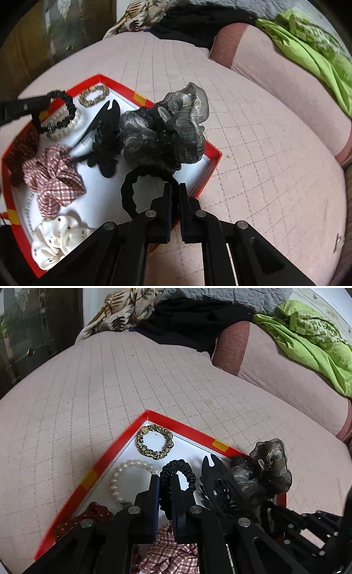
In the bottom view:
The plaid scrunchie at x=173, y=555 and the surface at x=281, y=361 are 25 inches apart.
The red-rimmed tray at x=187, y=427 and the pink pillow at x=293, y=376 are 20 inches apart.
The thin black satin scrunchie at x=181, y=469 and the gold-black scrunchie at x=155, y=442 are 4 inches apart.
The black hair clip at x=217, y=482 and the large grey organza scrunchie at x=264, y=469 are 3 inches apart.
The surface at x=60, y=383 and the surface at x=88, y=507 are 13 inches apart.
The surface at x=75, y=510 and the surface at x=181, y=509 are 6 inches apart.
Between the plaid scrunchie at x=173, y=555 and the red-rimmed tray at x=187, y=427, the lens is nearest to the plaid scrunchie.
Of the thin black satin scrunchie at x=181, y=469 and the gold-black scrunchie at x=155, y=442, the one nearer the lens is the thin black satin scrunchie.
